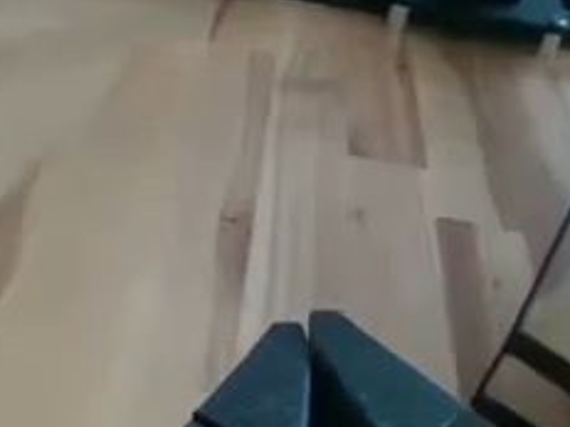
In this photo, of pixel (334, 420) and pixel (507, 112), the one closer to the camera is pixel (334, 420).
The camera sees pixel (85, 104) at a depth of 42.1cm.
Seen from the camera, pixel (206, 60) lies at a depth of 48.1cm.
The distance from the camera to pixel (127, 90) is 43.9cm.
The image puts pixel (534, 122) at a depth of 49.1cm.
